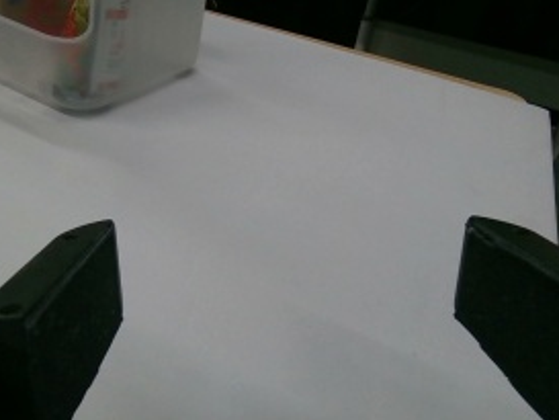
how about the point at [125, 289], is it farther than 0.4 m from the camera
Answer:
No
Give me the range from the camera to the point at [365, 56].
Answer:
0.452 m
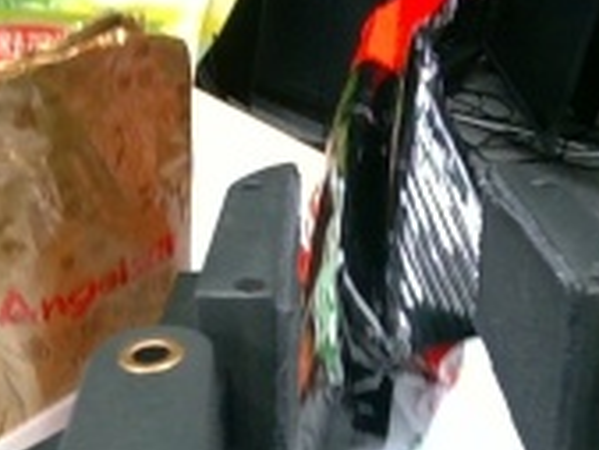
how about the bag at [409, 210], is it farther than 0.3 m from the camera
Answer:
No
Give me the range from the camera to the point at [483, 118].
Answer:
2.005 m
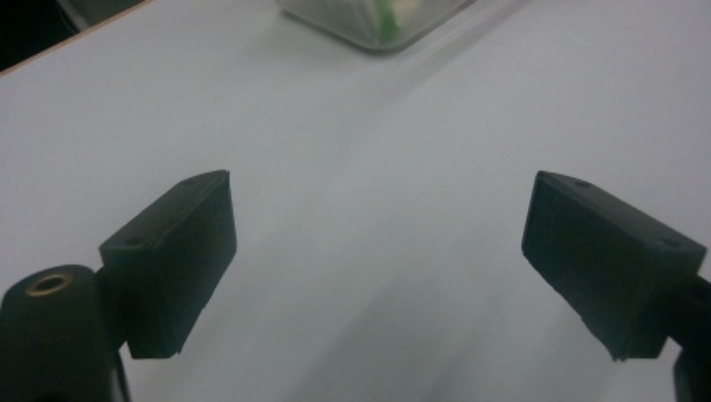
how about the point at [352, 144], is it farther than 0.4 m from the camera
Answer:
No
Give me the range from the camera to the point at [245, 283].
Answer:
0.151 m
